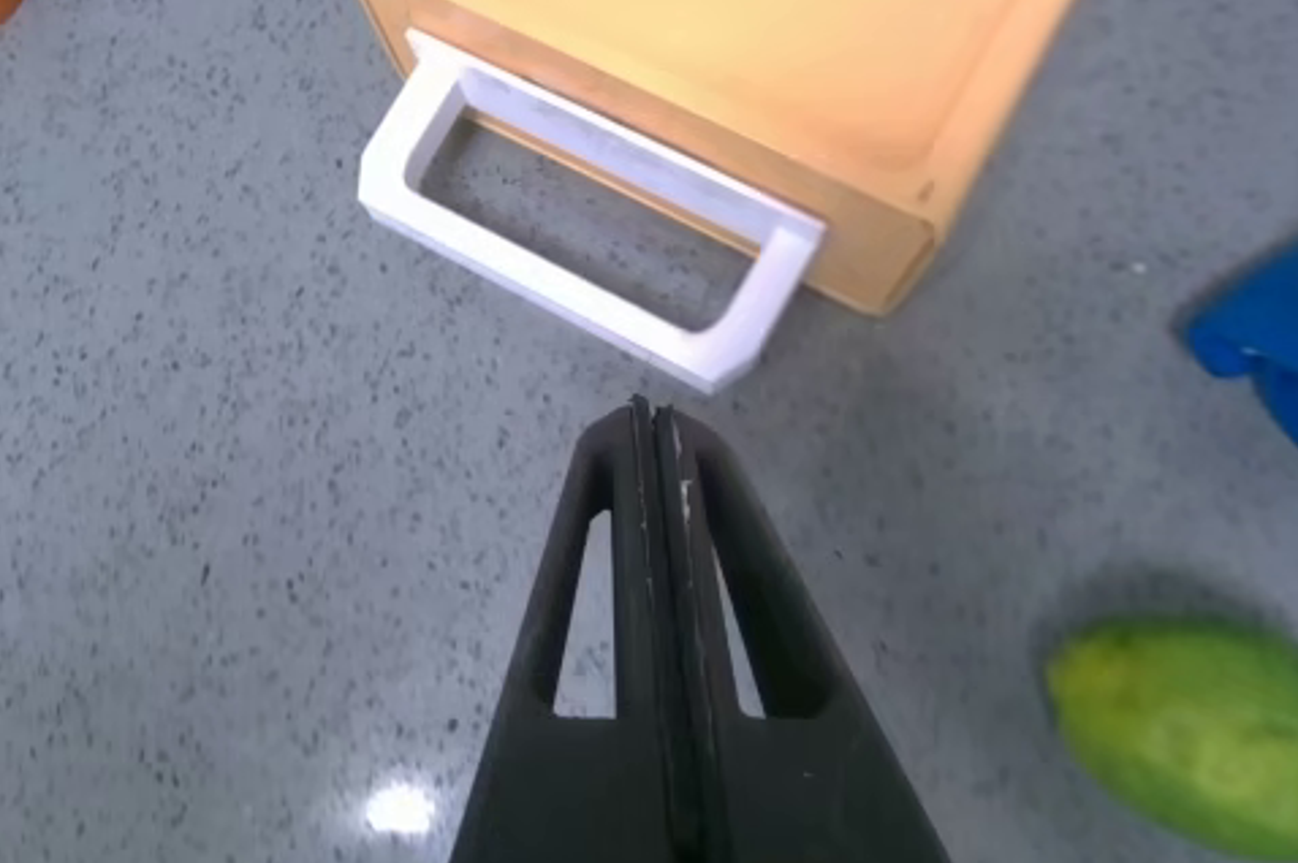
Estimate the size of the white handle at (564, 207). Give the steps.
Real size ~ 14.4 cm
Endpoints: (387, 119), (778, 314)
Size in the image = sqrt((778 - 387)**2 + (314 - 119)**2) = 437 px
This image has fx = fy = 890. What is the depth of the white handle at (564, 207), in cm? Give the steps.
Distance = focal length * real size / size in the image = 890 * 14.4 / 437 = 29.3 cm
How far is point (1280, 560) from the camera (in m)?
0.282
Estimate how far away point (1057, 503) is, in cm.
29.2
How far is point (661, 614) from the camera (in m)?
0.083
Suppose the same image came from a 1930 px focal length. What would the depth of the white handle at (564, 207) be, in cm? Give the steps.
Distance = focal length * real size / size in the image = 1930 * 14.4 / 437 = 63.6 cm
